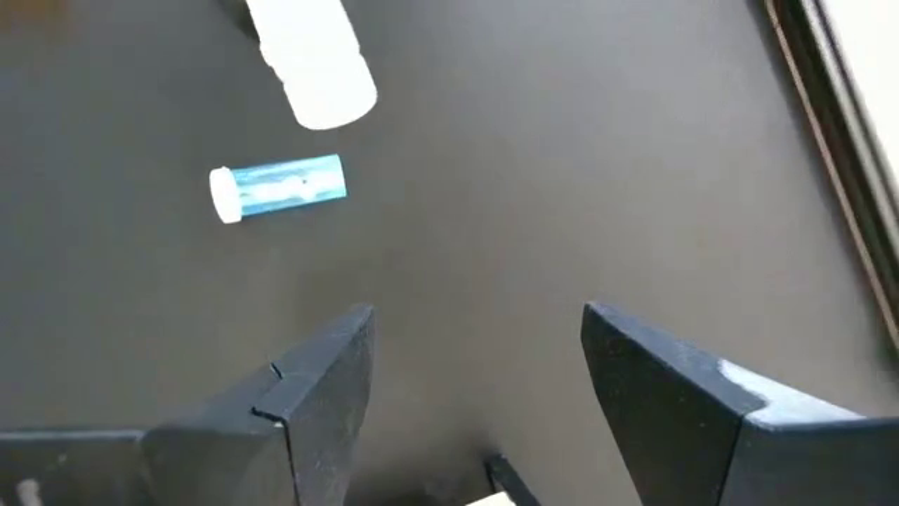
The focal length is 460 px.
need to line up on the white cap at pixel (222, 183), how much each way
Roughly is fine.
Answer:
5 in to the left, then 0 in up
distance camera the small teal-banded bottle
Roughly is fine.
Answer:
approximately 9 in
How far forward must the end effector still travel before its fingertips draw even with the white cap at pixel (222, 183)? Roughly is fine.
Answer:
approximately 5 in
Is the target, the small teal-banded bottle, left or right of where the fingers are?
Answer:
left
